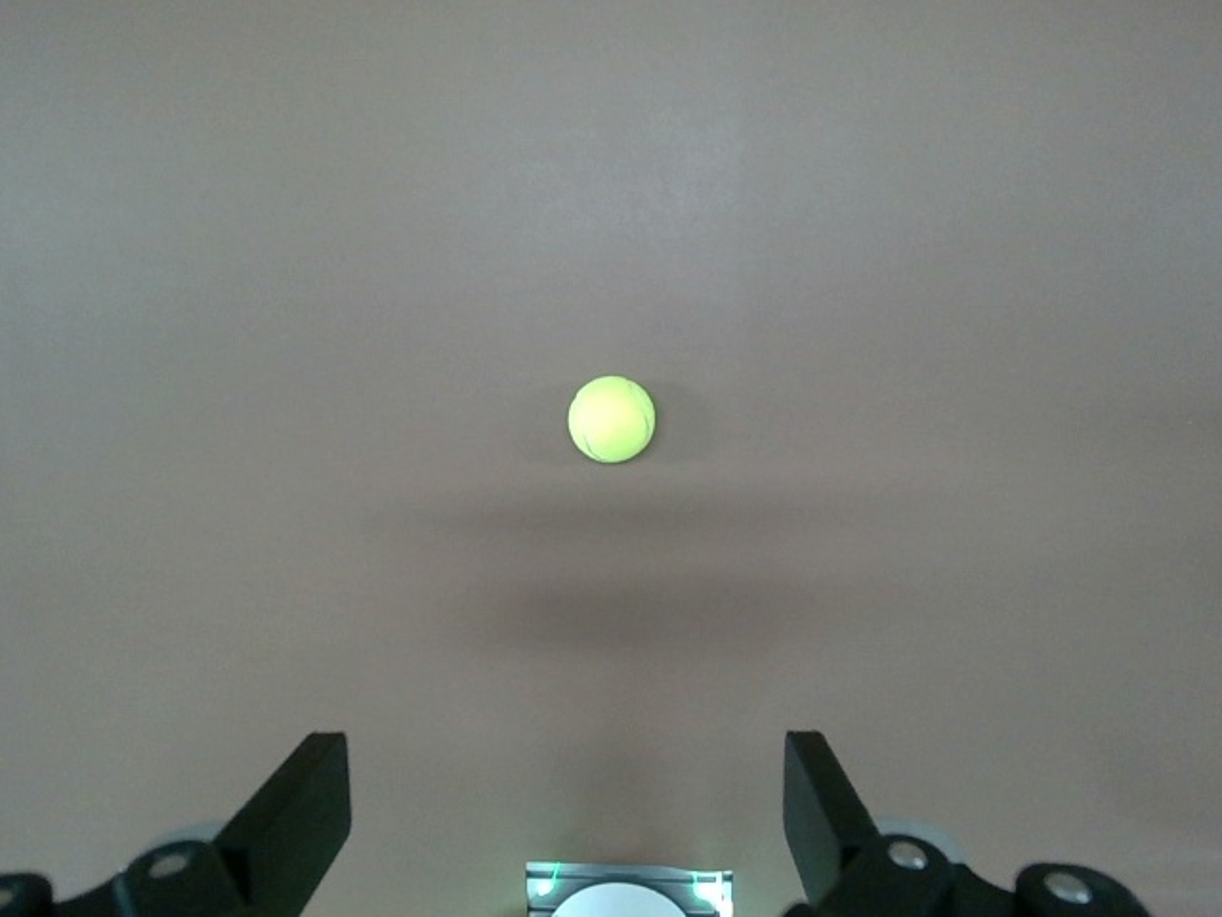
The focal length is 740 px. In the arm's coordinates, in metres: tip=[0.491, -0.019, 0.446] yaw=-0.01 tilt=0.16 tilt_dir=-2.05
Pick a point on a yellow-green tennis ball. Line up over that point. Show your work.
Yellow-green tennis ball: pixel (611, 419)
Going straight down, the gripper lands at: (642, 424)
Error right in the image ≈ -0.022 m
Error up in the image ≈ 0.005 m
Image right, in the arm's axes = (cos(yaw), sin(yaw)) = (cos(-0.01), sin(-0.01)) = (1.000, -0.010)
Image up, in the arm's axes = (-sin(yaw), cos(yaw)) = (0.010, 1.000)
Move = error right × image right + error up × image up = -0.022 × (1.000, -0.010) + 0.005 × (0.010, 1.000) = (-0.022, 0.005) m
New position = tip + move = (0.491, -0.019) + (-0.022, 0.005) = (0.469, -0.014) m
Distance to move = √((-0.022)² + 0.005²) = 0.023 m
Lined up before moving (within 0.02 m)? 0.023 ≥ 0.02, so no
